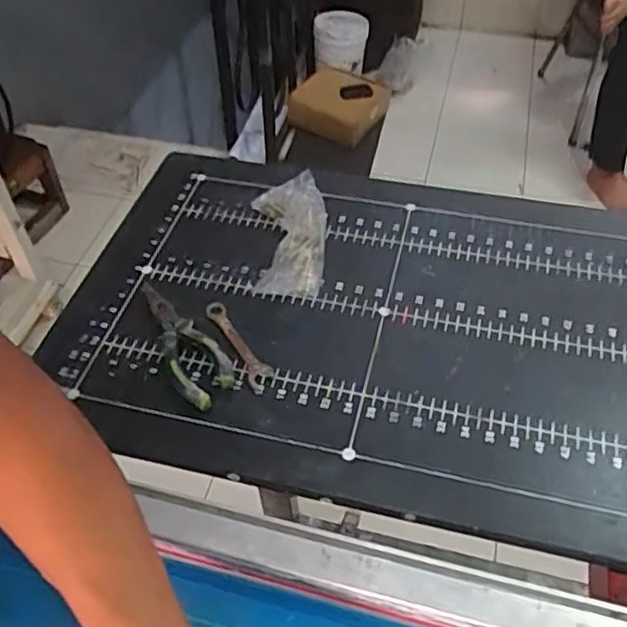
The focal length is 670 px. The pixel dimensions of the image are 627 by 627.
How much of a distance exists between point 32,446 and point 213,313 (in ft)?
0.86

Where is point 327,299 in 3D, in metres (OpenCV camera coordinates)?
(0.014, -0.014, 0.667)

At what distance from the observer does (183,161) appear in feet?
2.71

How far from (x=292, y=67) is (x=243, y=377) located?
239.7 centimetres

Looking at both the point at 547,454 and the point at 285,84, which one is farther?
the point at 285,84

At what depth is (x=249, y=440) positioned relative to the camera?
1.835 feet

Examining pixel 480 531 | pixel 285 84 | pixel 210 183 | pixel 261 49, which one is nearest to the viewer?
pixel 480 531

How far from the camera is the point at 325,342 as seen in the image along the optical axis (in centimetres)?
63.2

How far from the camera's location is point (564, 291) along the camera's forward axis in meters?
0.67

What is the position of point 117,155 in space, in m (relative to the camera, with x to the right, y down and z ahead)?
(-0.756, -0.608, 2.569)

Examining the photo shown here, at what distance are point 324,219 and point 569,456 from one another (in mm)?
352

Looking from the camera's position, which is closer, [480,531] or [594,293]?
[480,531]

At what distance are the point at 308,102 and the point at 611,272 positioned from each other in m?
2.19

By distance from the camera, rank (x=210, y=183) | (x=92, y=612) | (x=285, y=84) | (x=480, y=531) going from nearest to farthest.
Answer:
1. (x=92, y=612)
2. (x=480, y=531)
3. (x=210, y=183)
4. (x=285, y=84)

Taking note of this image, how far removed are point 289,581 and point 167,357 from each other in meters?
0.24

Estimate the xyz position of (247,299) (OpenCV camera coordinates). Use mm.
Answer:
(-67, -14, 671)

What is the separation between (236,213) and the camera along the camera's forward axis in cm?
76.7

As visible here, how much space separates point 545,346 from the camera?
0.62 m

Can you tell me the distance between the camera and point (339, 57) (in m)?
2.76

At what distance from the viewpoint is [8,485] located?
0.42 m

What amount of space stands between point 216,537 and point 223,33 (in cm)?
221.4

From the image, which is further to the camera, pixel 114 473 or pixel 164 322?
pixel 164 322

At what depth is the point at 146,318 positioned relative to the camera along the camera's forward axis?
65.0 centimetres
